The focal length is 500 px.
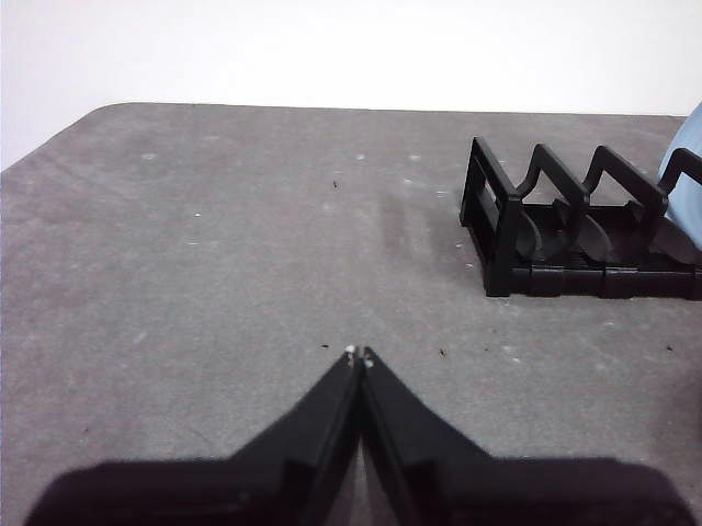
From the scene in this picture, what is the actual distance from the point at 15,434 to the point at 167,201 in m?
0.26

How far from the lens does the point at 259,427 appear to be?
0.25 metres

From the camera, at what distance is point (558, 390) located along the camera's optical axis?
28.2 cm

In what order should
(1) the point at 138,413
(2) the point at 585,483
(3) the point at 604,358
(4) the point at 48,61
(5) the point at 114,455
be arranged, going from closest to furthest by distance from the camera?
(2) the point at 585,483
(5) the point at 114,455
(1) the point at 138,413
(3) the point at 604,358
(4) the point at 48,61

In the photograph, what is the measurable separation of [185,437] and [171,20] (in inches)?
24.43

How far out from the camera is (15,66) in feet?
2.27

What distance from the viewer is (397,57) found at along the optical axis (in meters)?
0.71

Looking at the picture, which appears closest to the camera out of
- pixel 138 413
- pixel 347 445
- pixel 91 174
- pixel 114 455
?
pixel 347 445

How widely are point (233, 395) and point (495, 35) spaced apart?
63.3 cm

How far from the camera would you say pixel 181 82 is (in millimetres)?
714

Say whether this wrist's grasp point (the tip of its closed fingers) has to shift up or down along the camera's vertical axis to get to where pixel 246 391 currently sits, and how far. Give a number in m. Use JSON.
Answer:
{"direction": "down", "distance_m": 0.043}

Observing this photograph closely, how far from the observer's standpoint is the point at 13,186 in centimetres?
47.7

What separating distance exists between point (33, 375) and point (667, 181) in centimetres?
47.8

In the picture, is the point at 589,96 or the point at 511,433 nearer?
the point at 511,433

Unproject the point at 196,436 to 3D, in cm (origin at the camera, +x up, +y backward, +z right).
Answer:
(-8.6, -24.7, -8.0)

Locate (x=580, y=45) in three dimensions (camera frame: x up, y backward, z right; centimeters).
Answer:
(30.9, -70.7, 31.3)

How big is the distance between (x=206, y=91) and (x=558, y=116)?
1.674 ft

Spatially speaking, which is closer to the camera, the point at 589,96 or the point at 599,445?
the point at 599,445

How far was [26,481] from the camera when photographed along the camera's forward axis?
0.22m

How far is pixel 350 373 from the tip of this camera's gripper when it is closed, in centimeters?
2.1

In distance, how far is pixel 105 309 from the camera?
1.074ft

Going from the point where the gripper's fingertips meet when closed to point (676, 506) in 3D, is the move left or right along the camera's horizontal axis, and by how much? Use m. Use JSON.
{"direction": "right", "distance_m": 0.033}

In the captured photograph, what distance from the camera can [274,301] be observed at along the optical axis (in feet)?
1.11

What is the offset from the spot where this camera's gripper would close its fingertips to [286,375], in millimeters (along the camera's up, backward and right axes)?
(-37, -151, -41)

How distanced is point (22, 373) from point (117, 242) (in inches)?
5.56

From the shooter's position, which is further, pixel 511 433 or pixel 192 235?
pixel 192 235

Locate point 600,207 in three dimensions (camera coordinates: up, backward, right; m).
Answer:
(0.048, -0.424, 0.204)
